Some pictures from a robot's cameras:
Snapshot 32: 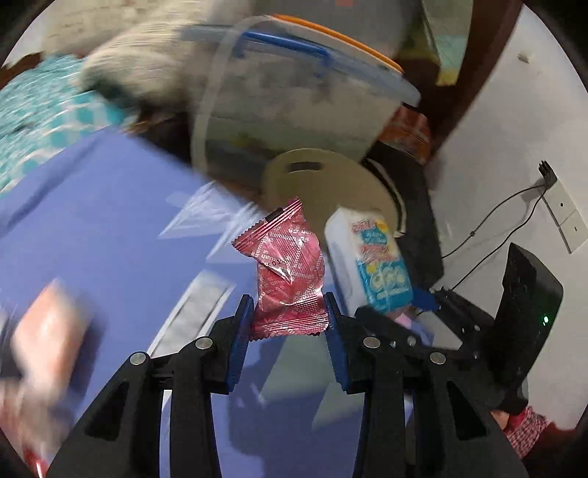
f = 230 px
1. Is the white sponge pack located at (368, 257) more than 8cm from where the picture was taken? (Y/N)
Y
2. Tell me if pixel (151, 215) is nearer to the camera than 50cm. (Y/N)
Y
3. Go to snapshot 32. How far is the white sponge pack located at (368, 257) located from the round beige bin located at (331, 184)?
Roughly 27.5cm in a straight line.
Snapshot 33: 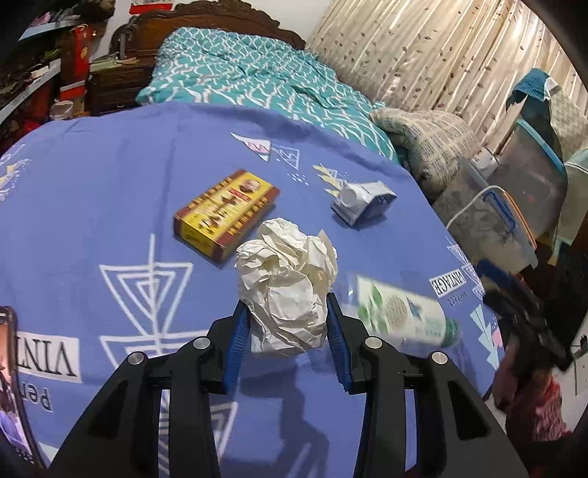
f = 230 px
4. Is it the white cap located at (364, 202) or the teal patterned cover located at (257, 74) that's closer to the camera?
The white cap, it seems.
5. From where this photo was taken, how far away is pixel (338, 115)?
It's 79.9cm away.
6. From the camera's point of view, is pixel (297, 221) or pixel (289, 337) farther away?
Pixel (297, 221) sits farther back.
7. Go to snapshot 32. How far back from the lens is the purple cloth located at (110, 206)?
That's 20.9cm.
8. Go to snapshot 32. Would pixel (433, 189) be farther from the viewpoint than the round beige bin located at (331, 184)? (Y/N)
Y
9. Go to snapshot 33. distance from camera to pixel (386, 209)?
The depth is 36.3cm.
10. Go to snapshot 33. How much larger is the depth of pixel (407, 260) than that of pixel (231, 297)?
It's 14.2cm deeper.
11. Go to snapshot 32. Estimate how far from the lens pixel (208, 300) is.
Close to 18.4cm.
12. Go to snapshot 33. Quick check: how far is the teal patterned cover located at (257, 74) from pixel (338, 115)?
It's about 60.9cm.
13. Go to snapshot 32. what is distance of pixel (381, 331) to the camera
Depth: 13.8cm.
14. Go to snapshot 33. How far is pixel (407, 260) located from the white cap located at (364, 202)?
Approximately 12.7cm.
